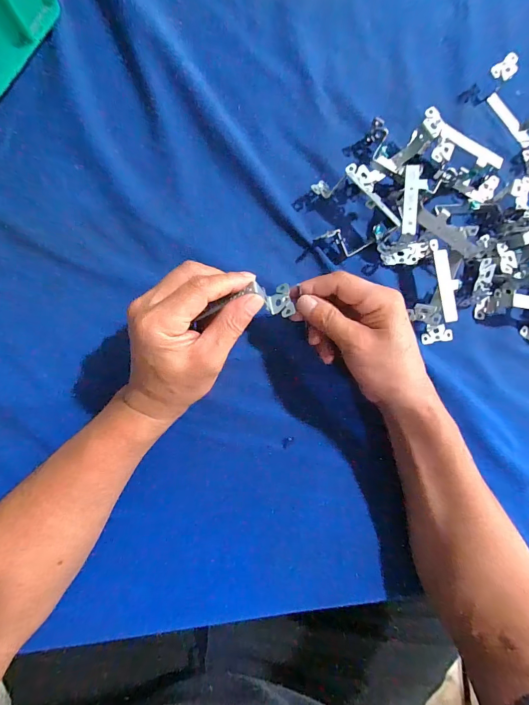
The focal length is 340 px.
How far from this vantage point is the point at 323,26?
1.136ft

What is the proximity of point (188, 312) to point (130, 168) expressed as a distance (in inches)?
7.61

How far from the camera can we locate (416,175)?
0.320m

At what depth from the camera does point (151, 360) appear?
0.763 ft

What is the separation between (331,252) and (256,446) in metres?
0.224

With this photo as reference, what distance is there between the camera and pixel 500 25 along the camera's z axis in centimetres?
36.6

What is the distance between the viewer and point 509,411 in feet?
1.168

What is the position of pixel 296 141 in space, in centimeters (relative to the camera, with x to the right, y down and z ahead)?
(3.2, -21.3, 34.0)

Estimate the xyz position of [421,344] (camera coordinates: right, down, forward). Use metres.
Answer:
(0.164, -0.009, 0.351)

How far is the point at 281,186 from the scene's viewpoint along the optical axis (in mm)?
338

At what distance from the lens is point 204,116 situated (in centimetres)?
32.6

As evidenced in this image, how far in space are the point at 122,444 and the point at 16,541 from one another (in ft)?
0.305

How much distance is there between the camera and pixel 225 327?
24.5cm

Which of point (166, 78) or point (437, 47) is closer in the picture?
point (166, 78)

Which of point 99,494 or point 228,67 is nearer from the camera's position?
point 99,494

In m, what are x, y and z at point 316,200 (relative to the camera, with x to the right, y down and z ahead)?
(0.053, -0.155, 0.341)

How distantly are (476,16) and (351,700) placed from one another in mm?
790

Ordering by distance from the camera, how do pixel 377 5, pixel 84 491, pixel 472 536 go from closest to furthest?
pixel 84 491 → pixel 472 536 → pixel 377 5

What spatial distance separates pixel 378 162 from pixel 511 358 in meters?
0.250

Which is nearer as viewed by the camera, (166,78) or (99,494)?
(99,494)

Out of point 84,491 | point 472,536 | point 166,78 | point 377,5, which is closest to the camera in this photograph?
point 84,491

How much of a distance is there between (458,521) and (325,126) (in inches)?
15.34

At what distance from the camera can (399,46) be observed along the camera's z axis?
356 mm
